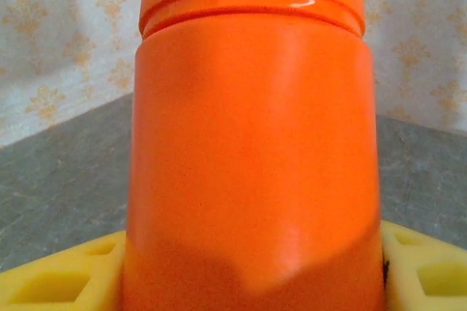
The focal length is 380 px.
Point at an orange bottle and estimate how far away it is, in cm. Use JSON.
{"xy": [253, 227], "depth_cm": 5.8}
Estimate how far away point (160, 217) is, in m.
0.062
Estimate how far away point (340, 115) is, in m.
0.065
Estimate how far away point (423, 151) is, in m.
0.517
